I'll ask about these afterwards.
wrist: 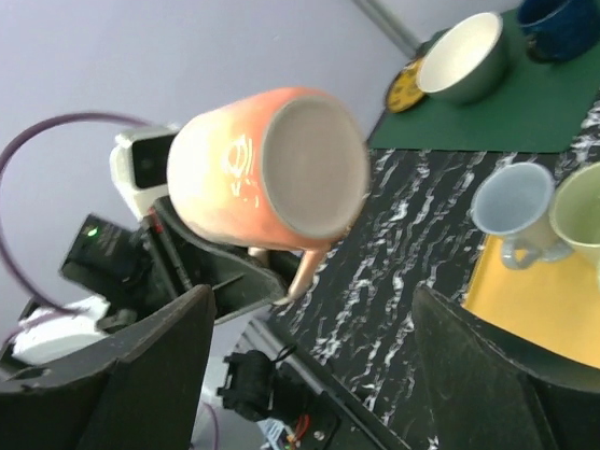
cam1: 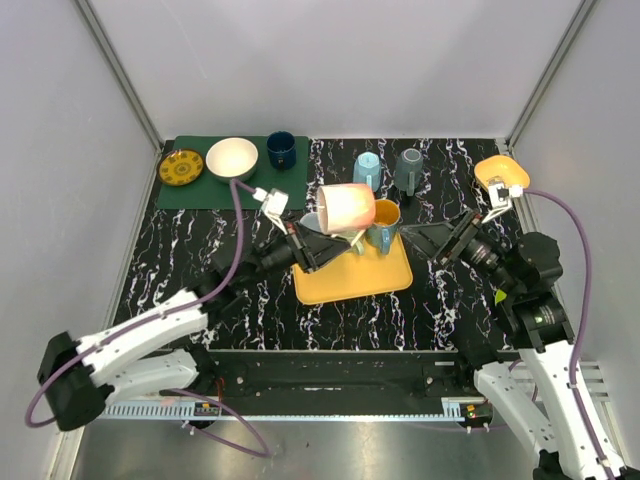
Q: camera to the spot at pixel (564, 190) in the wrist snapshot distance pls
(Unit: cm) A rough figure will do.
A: 39 centimetres
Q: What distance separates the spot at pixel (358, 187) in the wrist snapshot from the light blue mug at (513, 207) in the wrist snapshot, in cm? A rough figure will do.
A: 31 centimetres
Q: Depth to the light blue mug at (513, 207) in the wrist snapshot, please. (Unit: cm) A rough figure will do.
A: 46 centimetres
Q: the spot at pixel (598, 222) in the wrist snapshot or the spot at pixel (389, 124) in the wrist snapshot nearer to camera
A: the spot at pixel (598, 222) in the wrist snapshot
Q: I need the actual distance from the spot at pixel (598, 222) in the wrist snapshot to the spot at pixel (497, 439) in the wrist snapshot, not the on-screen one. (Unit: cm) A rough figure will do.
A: 43 centimetres
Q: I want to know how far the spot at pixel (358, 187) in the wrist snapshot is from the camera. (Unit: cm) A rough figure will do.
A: 23 centimetres
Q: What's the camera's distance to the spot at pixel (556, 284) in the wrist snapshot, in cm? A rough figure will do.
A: 44 centimetres
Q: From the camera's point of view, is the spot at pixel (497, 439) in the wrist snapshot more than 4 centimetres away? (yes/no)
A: yes
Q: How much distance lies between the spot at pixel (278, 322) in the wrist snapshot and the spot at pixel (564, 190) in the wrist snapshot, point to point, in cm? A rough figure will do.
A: 60 centimetres
